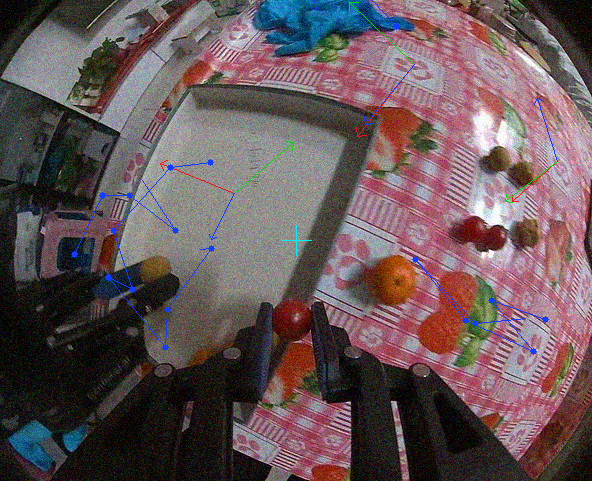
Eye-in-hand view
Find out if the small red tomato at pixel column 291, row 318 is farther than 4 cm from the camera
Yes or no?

Yes.

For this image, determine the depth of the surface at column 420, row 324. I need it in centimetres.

16.4 cm.

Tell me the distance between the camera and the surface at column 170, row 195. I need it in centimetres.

22.1 cm.

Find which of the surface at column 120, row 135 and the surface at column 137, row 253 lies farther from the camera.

The surface at column 120, row 135.

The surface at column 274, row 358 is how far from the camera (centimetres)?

17.0 cm.

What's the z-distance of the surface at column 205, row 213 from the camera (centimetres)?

20.9 cm.

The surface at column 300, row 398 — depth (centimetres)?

18.5 cm.

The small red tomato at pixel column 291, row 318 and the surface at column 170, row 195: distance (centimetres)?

20.1 cm.

